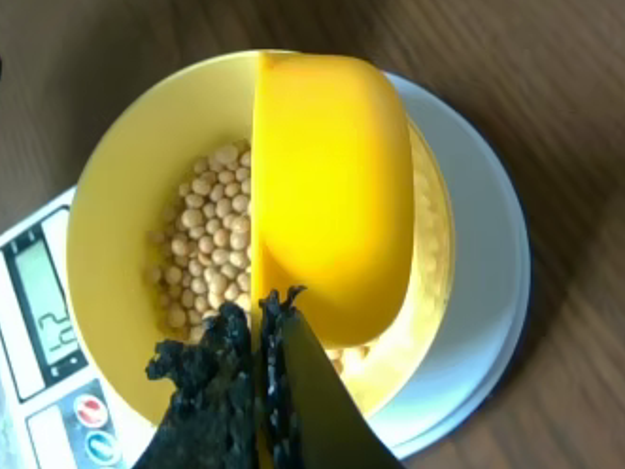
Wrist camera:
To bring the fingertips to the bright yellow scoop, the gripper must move 0.018 metres to the right, 0.014 metres up and 0.026 metres forward.
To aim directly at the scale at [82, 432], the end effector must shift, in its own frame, down.
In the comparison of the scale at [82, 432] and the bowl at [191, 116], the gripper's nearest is the bowl.
